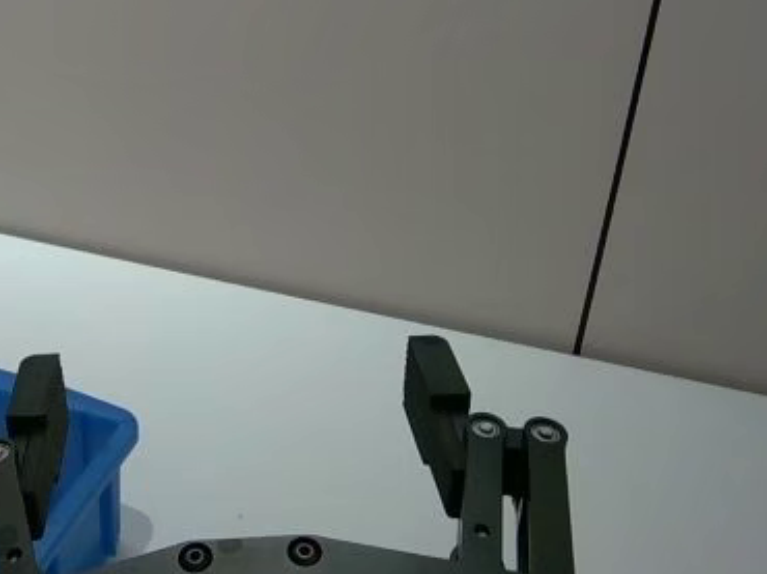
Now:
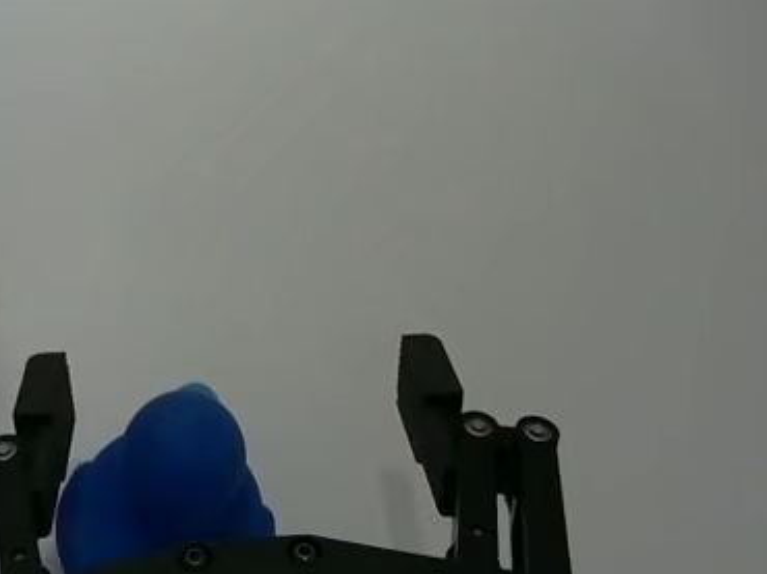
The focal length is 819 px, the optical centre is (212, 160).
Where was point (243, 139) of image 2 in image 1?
out of view
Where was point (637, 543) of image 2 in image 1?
out of view
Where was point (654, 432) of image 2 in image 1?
out of view
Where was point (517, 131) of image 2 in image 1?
out of view
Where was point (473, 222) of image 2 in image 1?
out of view
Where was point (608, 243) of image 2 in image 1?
out of view
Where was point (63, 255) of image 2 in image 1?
out of view
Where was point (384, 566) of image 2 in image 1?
on the gripper
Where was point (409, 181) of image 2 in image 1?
out of view
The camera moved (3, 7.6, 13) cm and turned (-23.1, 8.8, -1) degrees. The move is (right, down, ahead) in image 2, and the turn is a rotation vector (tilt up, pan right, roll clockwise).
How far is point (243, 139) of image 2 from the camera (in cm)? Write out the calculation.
Match in image 1: out of view, so can't triangulate
Estimated depth ≈ 30.2 cm
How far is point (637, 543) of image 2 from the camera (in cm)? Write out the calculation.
Match in image 1: out of view, so can't triangulate
Estimated depth ≈ 20.6 cm
